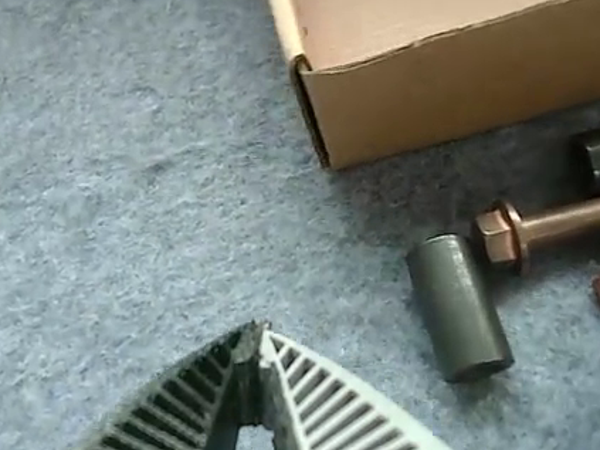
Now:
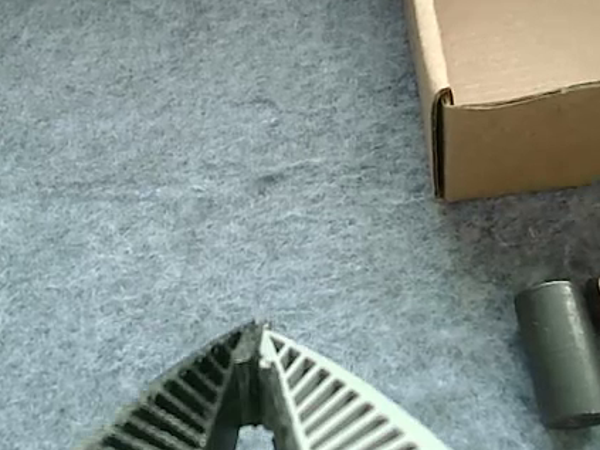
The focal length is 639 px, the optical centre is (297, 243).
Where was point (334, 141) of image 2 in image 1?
[218, 121]
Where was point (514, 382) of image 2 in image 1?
[415, 341]
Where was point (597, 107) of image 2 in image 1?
[456, 57]
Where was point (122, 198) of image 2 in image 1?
[8, 205]
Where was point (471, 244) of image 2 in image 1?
[362, 209]
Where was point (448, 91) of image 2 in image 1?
[303, 58]
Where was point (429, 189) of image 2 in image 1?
[316, 159]
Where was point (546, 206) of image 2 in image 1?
[431, 162]
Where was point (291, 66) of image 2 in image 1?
[168, 49]
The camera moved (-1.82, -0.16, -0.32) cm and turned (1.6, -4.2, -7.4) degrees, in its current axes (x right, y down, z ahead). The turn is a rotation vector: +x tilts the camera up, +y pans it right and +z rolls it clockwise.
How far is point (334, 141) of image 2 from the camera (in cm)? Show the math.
Same point in image 1: (218, 121)
Lens distortion: small
With the camera's turn undone = (218, 121) rotated by (-1.6, 4.2, 7.4) degrees = (280, 134)
Parallax in x = 280 − 334 = -54 px
Pixels from centre = 280 − 297 = -17 px
Depth = (focal length × move right − pixels from centre × move ahead) / parallax = (639 × (-1.82) − (-17) × (-0.32)) / (-54) = (-1162.98 − 5.44) / (-54) = -1168.42 / (-54) = 21.6 cm
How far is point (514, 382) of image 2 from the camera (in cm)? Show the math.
Same point in image 1: (415, 341)
Lens distortion: small
With the camera's turn undone = (415, 341) rotated by (-1.6, 4.2, 7.4) degrees = (450, 379)
Parallax in x = 450 − 514 = -64 px
Pixels from centre = 450 − 297 = 153 px
Depth = (focal length × move right − pixels from centre × move ahead) / parallax = (639 × (-1.82) − 153 × (-0.32)) / (-64) = (-1162.98 − (-48.96)) / (-64) = -1114.02 / (-64) = 17.4 cm
